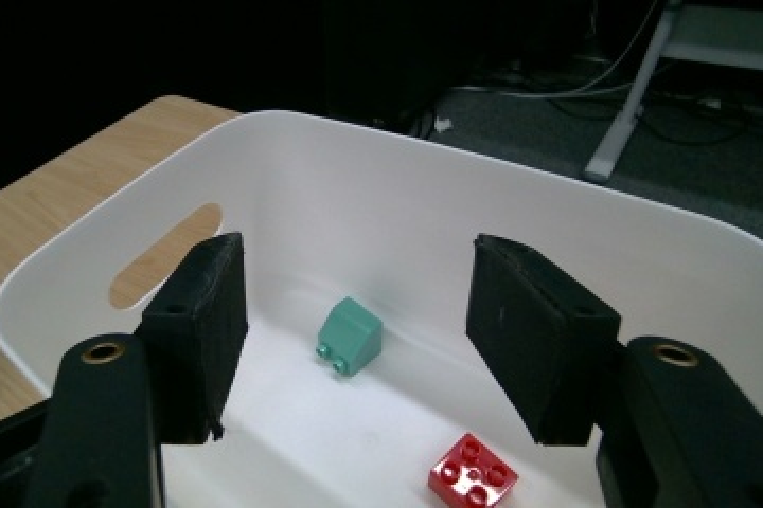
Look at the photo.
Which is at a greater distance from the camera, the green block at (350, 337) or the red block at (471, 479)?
The green block
